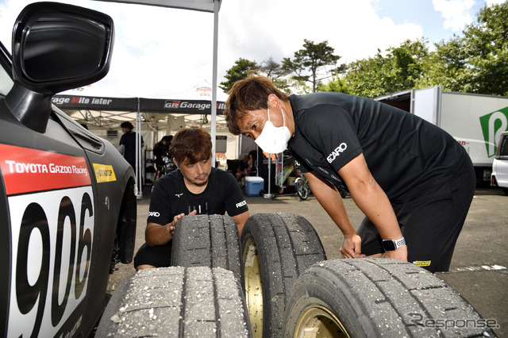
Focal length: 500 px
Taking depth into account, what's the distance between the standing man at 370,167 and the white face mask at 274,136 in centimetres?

approximately 32 cm

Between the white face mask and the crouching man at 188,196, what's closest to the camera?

the white face mask

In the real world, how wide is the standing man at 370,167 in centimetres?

approximately 41 cm

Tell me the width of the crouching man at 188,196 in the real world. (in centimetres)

approximately 42 cm

